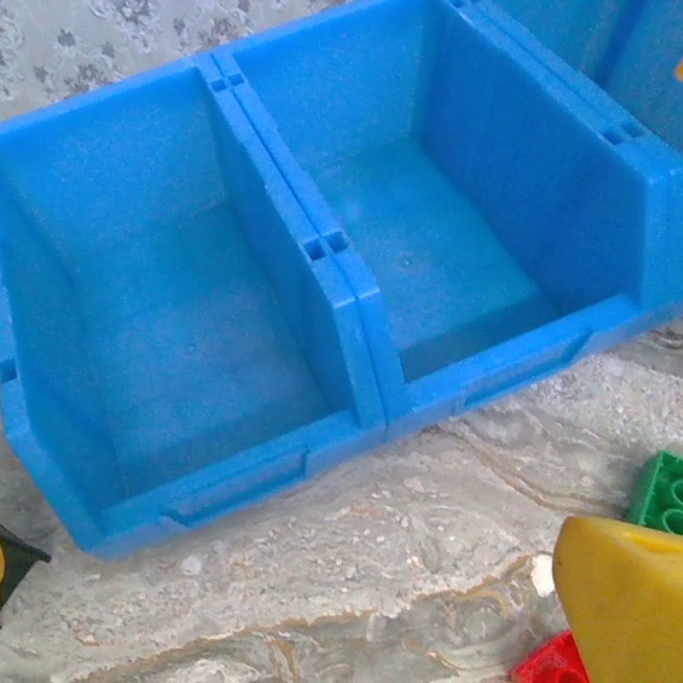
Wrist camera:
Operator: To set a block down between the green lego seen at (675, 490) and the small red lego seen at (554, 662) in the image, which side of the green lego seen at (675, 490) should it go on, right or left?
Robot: left
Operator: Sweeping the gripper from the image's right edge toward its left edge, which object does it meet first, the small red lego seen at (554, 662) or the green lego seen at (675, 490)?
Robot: the green lego
